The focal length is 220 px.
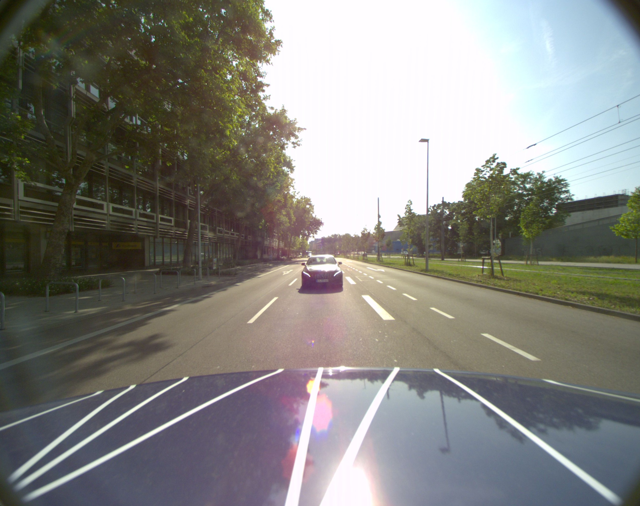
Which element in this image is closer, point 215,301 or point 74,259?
point 215,301

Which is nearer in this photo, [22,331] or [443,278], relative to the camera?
[22,331]

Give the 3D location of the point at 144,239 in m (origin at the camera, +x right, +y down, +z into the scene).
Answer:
(-16.81, -1.58, 21.41)

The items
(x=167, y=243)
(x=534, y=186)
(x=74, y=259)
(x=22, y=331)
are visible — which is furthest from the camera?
(x=534, y=186)

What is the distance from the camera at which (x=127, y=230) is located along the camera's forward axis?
19471 millimetres

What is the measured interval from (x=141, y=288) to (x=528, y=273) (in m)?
21.9

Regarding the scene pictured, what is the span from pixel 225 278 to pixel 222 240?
2131 centimetres

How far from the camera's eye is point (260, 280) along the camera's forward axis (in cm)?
1513

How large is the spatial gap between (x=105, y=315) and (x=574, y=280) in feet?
58.3

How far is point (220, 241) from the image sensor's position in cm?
3728

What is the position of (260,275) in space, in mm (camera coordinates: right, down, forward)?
(-5002, 1642, 18500)

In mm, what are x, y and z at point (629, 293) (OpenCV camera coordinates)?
(9686, 1187, 7066)

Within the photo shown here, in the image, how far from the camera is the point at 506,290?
25.9 ft

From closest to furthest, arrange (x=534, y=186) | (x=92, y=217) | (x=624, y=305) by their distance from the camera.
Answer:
(x=624, y=305) < (x=92, y=217) < (x=534, y=186)

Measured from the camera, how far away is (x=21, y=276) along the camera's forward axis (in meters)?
14.6

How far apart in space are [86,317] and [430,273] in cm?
1581

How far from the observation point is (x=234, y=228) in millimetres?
43961

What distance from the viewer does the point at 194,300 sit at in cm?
879

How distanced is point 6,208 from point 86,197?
251 inches

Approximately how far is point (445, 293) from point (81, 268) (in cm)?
2745

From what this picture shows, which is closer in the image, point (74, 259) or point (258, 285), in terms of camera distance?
point (258, 285)

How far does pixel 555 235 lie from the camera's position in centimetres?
3809

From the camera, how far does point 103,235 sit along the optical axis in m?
20.2
